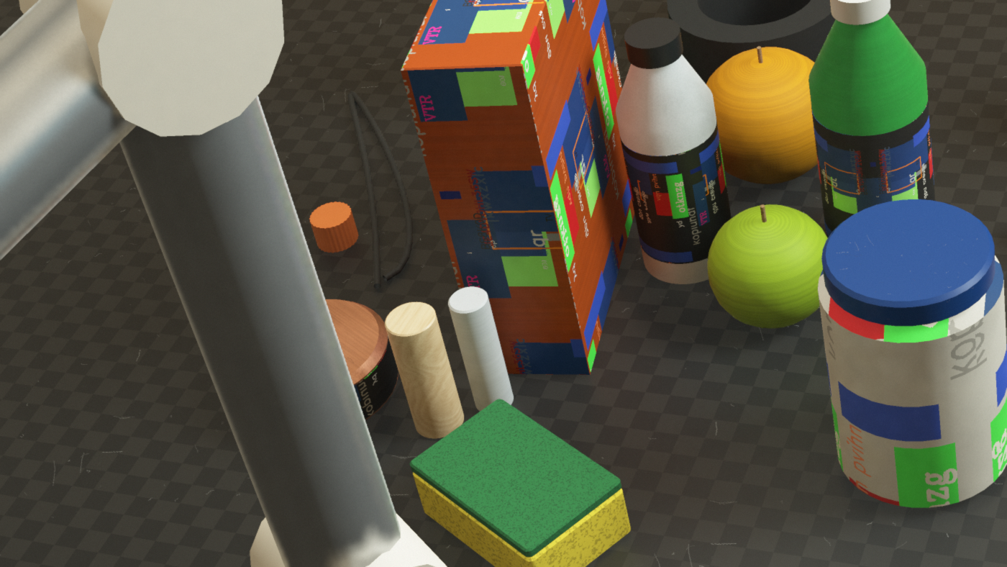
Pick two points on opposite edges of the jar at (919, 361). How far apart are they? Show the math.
Physical size ~ 14.9 cm
Edge pixels: (900, 200), (937, 506)
Apparent size = sqrt((937 - 900)**2 + (506 - 200)**2) = 308 px
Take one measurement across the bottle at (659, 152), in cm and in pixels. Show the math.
Physical size ~ 5.3 cm
Edge pixels: (624, 158), (719, 142)
Apparent size = sqrt((719 - 624)**2 + (158 - 142)**2) = 96 px
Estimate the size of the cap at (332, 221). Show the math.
Physical size ~ 3.1 cm
Edge pixels: (327, 204), (341, 251)
Apparent size = sqrt((341 - 327)**2 + (251 - 204)**2) = 49 px
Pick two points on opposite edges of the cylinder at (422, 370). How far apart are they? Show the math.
Physical size ~ 2.7 cm
Edge pixels: (400, 377), (449, 363)
Apparent size = sqrt((449 - 400)**2 + (377 - 363)**2) = 51 px
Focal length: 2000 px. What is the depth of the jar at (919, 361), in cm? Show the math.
Depth = focal length * physical size / apparent size = 2000 * 14.9 / 308 = 96.8 cm
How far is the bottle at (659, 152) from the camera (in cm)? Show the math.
Depth = focal length * physical size / apparent size = 2000 * 5.3 / 96 = 110.4 cm
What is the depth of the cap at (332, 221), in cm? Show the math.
Depth = focal length * physical size / apparent size = 2000 * 3.1 / 49 = 126.5 cm
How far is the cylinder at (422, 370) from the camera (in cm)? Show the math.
Depth = focal length * physical size / apparent size = 2000 * 2.7 / 51 = 105.9 cm
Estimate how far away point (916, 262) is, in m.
0.910
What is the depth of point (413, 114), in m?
1.003
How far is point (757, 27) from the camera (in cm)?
124.2
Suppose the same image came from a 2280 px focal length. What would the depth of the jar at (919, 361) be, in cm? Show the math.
Depth = focal length * physical size / apparent size = 2280 * 14.9 / 308 = 110.3 cm
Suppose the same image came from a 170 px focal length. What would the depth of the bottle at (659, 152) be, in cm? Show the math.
Depth = focal length * physical size / apparent size = 170 * 5.3 / 96 = 9.4 cm
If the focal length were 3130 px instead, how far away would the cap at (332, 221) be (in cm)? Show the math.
Depth = focal length * physical size / apparent size = 3130 * 3.1 / 49 = 198.0 cm
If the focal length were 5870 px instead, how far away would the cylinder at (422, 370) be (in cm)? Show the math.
Depth = focal length * physical size / apparent size = 5870 * 2.7 / 51 = 310.8 cm
